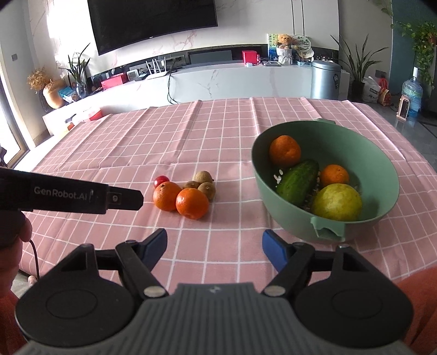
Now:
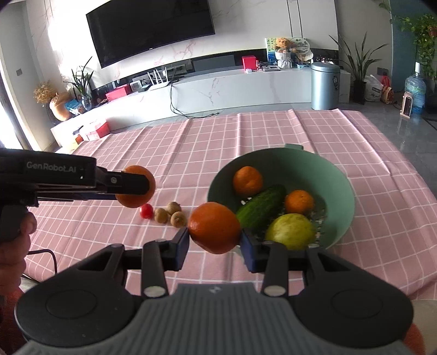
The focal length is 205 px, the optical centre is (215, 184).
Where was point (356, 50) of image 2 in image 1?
[356, 51]
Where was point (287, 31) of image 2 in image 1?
[289, 28]
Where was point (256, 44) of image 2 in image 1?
[258, 39]
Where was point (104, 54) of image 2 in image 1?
[100, 43]
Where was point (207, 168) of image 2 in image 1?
[227, 144]
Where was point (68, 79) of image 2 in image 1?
[63, 65]
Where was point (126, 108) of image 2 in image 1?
[122, 96]
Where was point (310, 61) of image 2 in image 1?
[310, 58]
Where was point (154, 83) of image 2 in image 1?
[152, 73]
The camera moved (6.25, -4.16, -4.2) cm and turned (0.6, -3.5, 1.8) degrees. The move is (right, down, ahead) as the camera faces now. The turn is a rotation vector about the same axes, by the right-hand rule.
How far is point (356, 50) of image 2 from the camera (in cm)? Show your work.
Same point in image 1: (356, 51)
Lens distortion: too large to triangulate
Depth ~ 128.7 cm
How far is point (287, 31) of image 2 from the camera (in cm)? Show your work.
Same point in image 1: (289, 28)
Lens distortion: too large to triangulate
Depth ~ 139.1 cm
